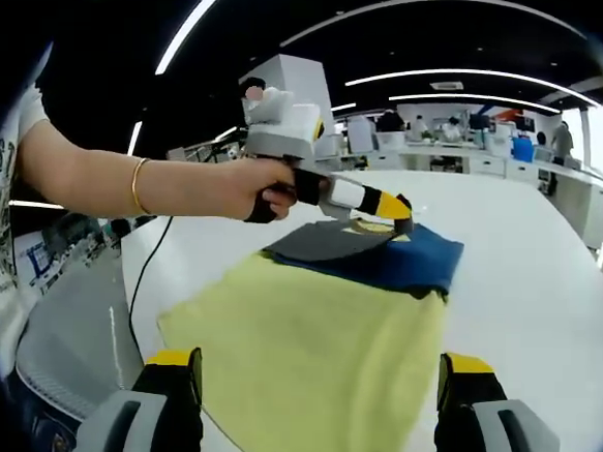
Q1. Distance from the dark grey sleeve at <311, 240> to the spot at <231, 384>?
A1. 30cm

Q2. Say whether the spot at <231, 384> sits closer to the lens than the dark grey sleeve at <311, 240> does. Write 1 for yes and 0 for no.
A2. 1

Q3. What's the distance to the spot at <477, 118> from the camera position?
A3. 374cm

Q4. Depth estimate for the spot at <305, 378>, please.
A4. 16cm

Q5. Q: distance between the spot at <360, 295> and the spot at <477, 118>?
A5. 628cm

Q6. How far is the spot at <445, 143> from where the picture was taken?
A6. 403cm

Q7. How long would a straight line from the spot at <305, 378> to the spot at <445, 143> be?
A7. 549cm

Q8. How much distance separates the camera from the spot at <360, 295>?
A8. 25cm

